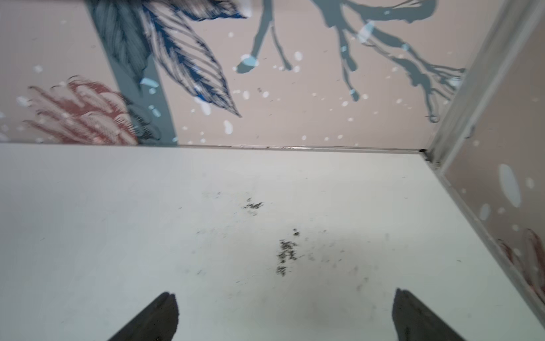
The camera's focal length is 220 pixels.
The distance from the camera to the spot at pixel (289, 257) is 288 millimeters.
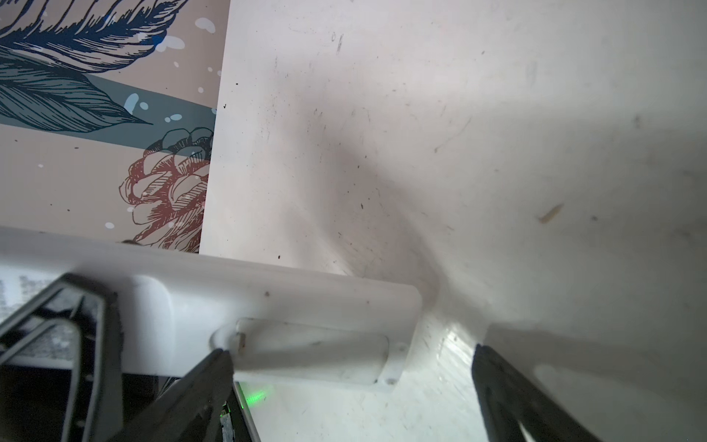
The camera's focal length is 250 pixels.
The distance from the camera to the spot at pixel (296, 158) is 207 millimeters.
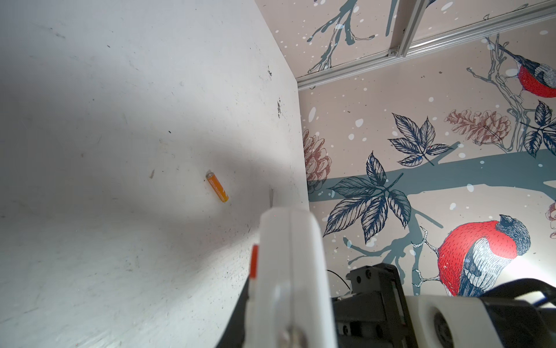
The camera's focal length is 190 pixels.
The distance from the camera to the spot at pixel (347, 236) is 790 millimeters.
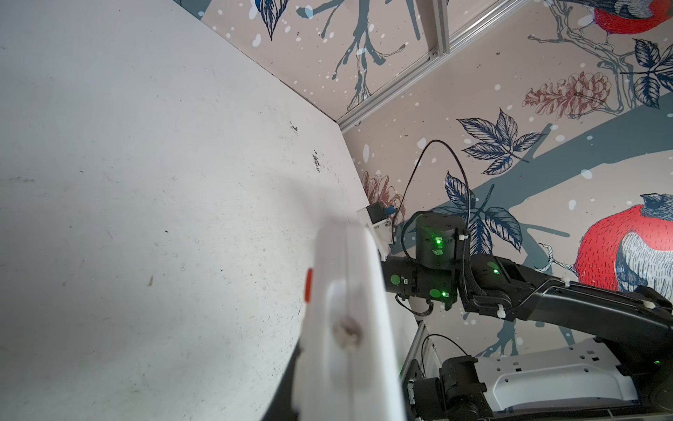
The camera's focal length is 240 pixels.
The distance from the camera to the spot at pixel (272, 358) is 273 millimeters.
